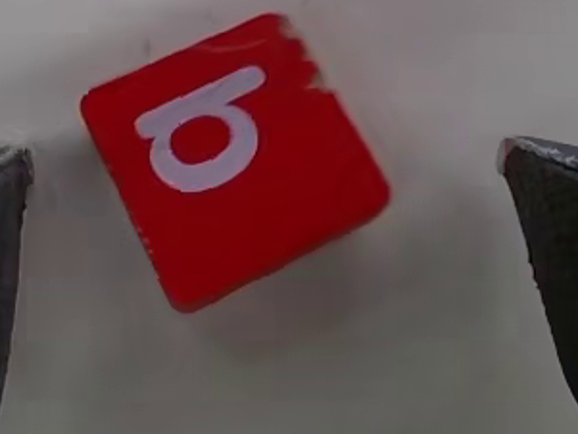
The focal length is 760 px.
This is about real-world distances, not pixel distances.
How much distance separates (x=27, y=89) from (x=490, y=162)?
0.070m

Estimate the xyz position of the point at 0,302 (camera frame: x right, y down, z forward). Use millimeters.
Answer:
(-33, 10, 84)

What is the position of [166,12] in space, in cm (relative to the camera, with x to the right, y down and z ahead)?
(-2.0, -3.3, 11.7)

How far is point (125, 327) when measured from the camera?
103mm

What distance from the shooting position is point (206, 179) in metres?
0.098

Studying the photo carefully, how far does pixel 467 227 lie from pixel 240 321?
0.034 metres

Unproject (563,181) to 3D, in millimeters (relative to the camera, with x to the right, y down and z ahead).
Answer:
(31, -4, 90)

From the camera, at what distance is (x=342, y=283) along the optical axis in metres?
0.109

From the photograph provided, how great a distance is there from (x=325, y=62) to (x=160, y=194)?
0.038 m

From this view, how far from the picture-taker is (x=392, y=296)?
108 mm

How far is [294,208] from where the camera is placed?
0.322 ft

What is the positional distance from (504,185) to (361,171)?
2.5 cm

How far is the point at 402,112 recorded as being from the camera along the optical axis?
0.116m

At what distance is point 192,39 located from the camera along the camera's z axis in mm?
117

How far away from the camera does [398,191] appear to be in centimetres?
11.3

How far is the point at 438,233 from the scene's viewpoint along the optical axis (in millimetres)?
111
